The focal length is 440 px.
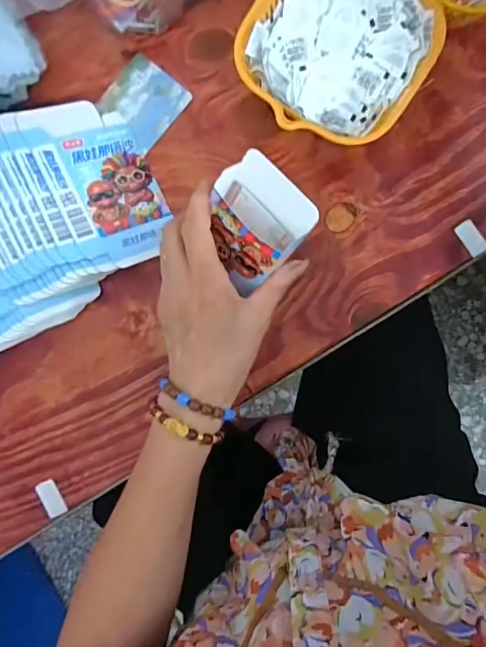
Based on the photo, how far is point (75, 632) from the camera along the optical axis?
0.323 meters

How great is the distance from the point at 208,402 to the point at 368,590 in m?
0.155

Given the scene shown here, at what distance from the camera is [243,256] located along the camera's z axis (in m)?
0.314

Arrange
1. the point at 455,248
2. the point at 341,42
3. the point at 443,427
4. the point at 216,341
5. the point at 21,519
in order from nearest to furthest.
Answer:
the point at 216,341 → the point at 341,42 → the point at 455,248 → the point at 21,519 → the point at 443,427

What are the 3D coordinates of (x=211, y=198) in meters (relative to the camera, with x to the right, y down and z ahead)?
(-0.021, -0.087, 0.306)

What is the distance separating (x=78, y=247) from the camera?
370 millimetres

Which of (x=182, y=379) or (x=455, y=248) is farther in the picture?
(x=455, y=248)

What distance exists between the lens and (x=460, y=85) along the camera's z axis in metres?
0.372

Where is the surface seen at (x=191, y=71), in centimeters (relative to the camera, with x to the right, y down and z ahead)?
(-4.5, -22.8, 39.4)

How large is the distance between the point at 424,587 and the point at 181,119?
1.317ft

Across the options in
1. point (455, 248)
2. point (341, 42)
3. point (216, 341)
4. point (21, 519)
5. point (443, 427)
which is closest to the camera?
point (216, 341)

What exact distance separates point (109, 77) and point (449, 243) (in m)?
0.344

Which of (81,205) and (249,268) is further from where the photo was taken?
(81,205)

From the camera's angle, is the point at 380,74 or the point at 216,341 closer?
the point at 216,341

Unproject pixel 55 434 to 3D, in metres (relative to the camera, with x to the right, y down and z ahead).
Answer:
(-0.165, 0.098, 0.414)

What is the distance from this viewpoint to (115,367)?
1.344ft

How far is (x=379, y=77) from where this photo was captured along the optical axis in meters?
0.347

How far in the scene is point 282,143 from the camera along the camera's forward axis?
38.9 centimetres

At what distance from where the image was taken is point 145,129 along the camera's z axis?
39.5 centimetres

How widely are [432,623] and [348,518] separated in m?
0.084

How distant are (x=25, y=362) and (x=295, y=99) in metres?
0.328

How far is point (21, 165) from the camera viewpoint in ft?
1.202

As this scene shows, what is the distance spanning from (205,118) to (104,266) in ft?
0.526
